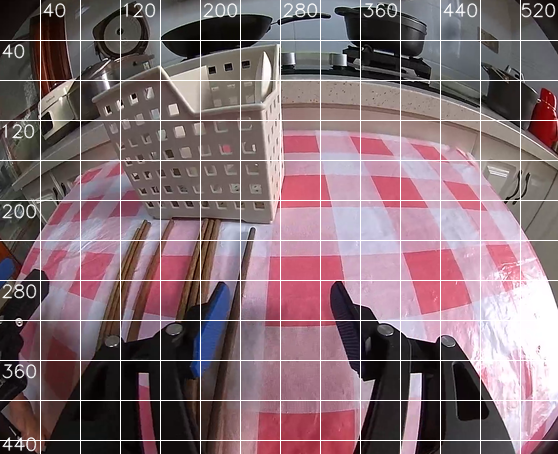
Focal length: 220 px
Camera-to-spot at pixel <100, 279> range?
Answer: roughly 6.6 inches
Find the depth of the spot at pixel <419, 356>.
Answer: roughly 2.5 inches
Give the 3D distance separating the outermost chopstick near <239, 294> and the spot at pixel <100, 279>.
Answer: roughly 6.1 inches
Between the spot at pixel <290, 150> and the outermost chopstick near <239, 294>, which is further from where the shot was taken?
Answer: the spot at pixel <290, 150>
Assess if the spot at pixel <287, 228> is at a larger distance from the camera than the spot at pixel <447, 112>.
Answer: no
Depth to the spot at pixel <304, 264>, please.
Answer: roughly 6.7 inches
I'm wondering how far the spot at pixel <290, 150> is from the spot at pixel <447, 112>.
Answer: roughly 11.8 inches
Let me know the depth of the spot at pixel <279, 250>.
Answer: roughly 7.1 inches
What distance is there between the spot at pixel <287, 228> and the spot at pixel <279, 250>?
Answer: roughly 1.0 inches
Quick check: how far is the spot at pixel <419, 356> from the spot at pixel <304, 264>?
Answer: roughly 4.5 inches
